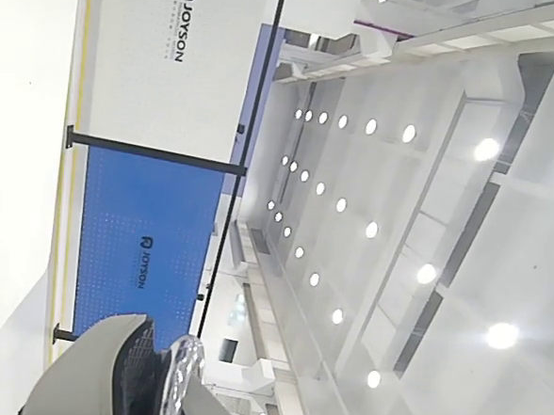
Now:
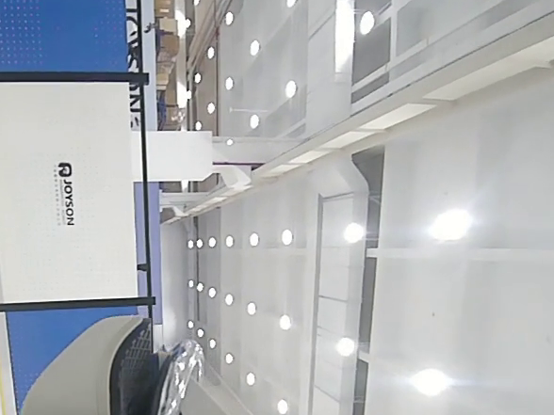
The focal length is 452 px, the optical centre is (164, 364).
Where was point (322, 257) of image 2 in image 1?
[440, 168]
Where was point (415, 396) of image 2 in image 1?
[477, 345]
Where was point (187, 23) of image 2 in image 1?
out of view
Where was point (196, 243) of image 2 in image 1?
[305, 114]
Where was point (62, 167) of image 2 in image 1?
out of view
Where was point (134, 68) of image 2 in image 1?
out of view
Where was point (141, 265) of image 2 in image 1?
[241, 127]
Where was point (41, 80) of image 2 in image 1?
out of view
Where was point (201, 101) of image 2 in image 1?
out of view
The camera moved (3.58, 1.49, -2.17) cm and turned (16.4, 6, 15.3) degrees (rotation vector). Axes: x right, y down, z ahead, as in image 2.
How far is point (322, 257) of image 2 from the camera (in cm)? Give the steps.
In image 1: (440, 168)
Lens distortion: too large to triangulate
Depth ~ 825.5 cm
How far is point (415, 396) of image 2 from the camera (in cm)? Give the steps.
In image 1: (477, 345)
Lens distortion: too large to triangulate
Depth ~ 685.1 cm
